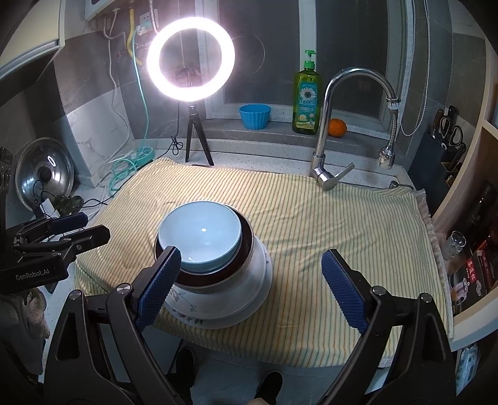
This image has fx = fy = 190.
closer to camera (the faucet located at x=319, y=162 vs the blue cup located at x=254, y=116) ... The faucet.
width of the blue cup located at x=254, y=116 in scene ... 10.0 cm.
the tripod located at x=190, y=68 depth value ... 46.7 cm.
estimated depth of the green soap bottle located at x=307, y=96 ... 51.3 cm.
